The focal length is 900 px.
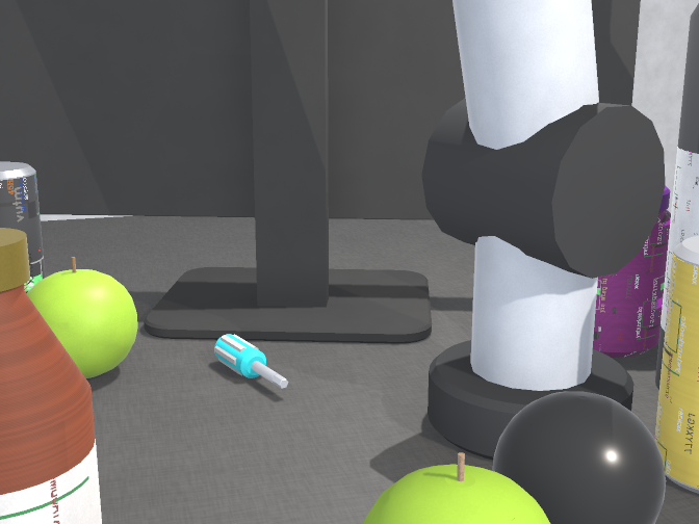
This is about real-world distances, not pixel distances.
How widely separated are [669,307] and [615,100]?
0.276 m

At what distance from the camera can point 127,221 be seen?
3.478 feet

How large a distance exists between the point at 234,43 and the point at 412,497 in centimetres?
46.2

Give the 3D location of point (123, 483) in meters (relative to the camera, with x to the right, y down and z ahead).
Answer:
(-0.116, 0.114, 0.463)

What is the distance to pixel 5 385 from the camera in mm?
256

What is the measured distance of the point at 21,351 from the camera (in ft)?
0.857

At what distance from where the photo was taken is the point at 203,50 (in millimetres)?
695

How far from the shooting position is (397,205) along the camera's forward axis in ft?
2.355

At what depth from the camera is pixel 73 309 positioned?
0.563 m

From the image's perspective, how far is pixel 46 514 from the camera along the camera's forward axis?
26.5 cm

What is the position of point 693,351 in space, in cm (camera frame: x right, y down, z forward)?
(16.7, 4.4, 43.9)

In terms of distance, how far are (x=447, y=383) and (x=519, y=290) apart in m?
0.067

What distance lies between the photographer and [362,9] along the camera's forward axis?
2.233ft

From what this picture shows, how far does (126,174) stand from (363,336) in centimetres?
23.5

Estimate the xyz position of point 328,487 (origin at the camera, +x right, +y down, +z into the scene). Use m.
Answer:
(-0.011, 0.115, 0.461)

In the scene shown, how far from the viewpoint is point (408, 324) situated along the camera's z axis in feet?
2.213

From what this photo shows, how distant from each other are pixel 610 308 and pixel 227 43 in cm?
34.6
